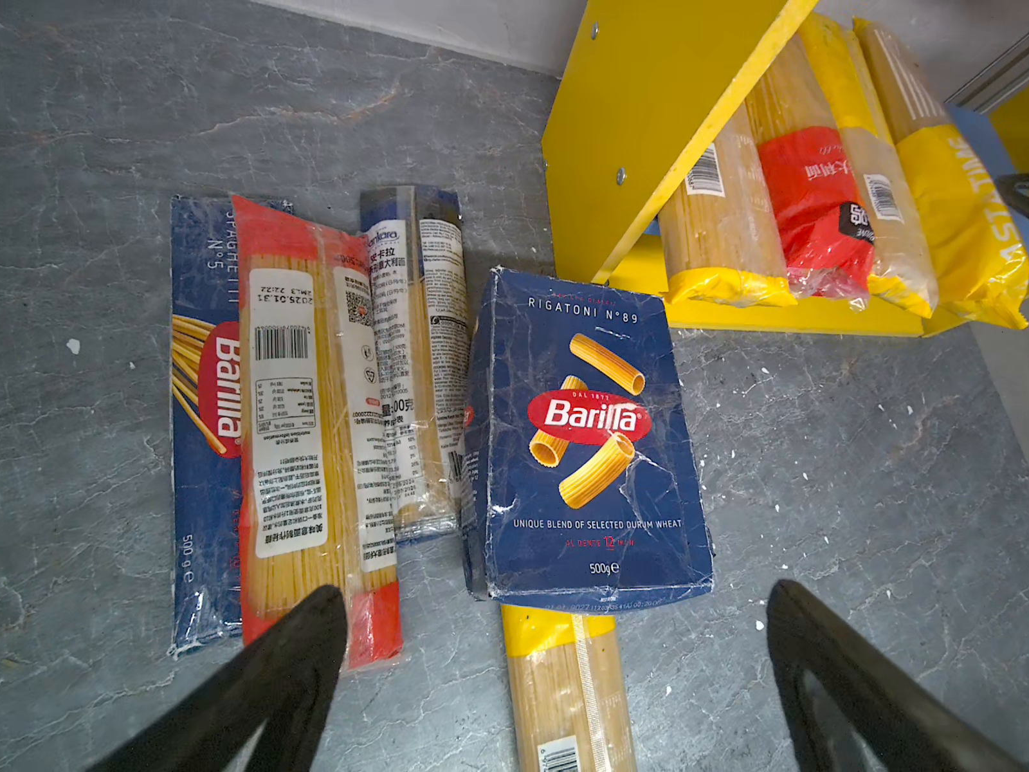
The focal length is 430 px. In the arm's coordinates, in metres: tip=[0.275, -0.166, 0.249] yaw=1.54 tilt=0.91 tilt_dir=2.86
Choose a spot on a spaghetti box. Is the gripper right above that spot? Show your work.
Spaghetti box: pixel (582, 523)
Going straight down, the gripper lands at: (451, 583)
Offset right in the image ≈ 0.066 m
Offset up in the image ≈ 0.031 m
Image right, in the arm's axes = (cos(yaw), sin(yaw)) = (cos(1.54), sin(1.54)) = (0.031, 1.000)
Image up, in the arm's axes = (-sin(yaw), cos(yaw)) = (-1.000, 0.031)
Move = offset right * image right + offset up * image up = 0.066 * (0.031, 1.000) + 0.031 * (-1.000, 0.031) = (-0.029, 0.067) m
New position = tip + move = (0.275, -0.166) + (-0.029, 0.067) = (0.246, -0.099) m
Length of the move = sqrt((-0.029)^2 + 0.067^2) = 0.073 m
Lined up (within 0.02 m)? 0.073 >= 0.02, so no
